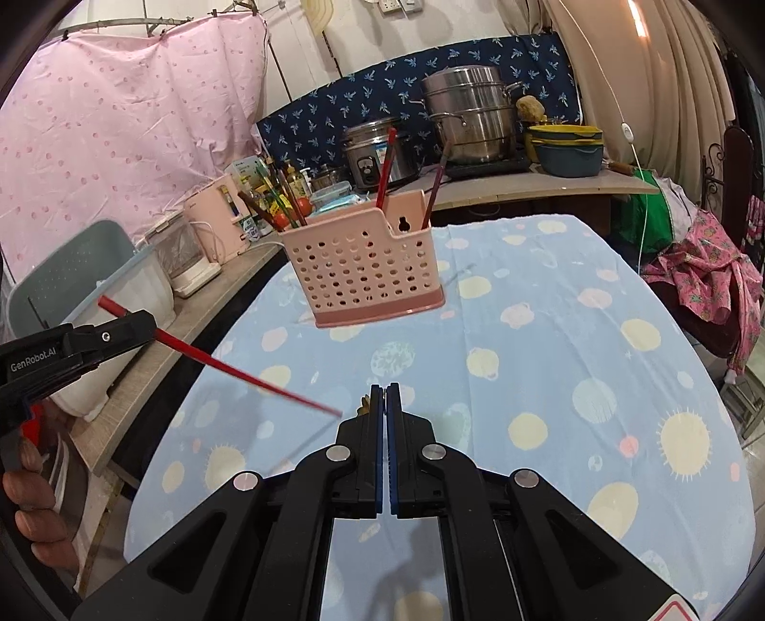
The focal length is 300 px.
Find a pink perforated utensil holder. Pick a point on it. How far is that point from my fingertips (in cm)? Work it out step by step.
Where the fingertips would meet: at (386, 402), depth: about 12.9 cm
Pink perforated utensil holder: at (365, 263), depth: about 35.4 cm
Forward = object depth - fingertip depth = 35.4 - 12.9 = 22.5 cm
Right of the fingertips: about -2.5 cm
Down from the fingertips: about -10.6 cm
Straight-line distance = sqrt(forward^2 + right^2 + down^2) = sqrt(22.5^2 + (-2.5)^2 + (-10.6)^2) = 25.0 cm
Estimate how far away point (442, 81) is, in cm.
65.0
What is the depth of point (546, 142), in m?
0.611
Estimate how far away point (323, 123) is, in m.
1.103
